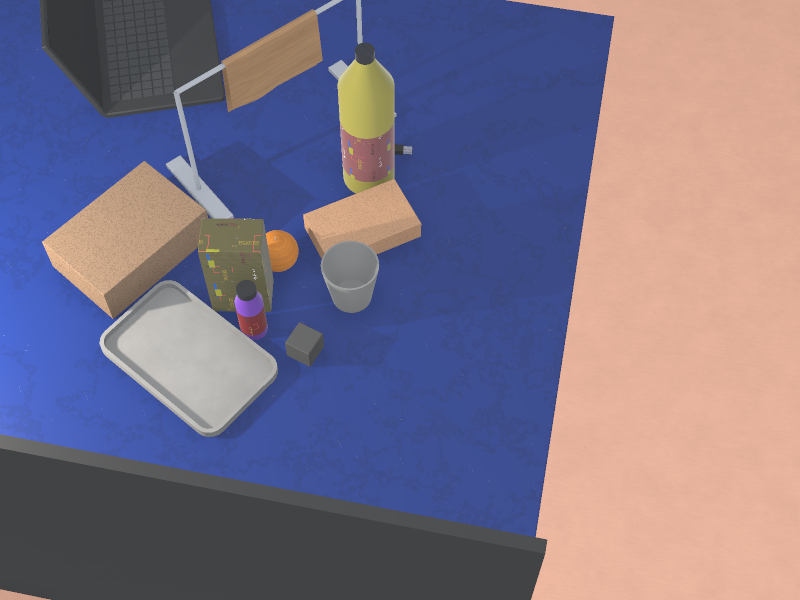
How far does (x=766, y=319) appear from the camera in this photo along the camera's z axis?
2.685 m

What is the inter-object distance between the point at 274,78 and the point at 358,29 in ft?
0.581

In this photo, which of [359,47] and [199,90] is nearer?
[359,47]

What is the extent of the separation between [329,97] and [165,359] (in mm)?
583

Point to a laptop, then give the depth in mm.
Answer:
(134, 52), 2205 mm

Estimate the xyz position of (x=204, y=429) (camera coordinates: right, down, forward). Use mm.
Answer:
(-293, 194, 1818)

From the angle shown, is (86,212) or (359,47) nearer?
(359,47)

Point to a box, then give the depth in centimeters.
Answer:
(234, 259), 180.8 centimeters

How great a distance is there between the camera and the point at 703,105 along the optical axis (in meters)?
2.998

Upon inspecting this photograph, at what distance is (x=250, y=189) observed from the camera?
206.4cm

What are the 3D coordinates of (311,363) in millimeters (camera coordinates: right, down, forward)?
(-137, 99, 1886)

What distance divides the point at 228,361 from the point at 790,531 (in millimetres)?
1237

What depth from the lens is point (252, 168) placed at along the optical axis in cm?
208.7

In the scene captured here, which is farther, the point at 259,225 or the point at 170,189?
the point at 170,189

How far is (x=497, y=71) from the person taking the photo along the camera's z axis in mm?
2201

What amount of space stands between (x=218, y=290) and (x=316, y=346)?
17.6 centimetres

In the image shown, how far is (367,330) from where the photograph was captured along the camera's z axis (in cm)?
192.4

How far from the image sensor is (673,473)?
8.193ft

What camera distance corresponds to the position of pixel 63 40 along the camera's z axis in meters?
2.048
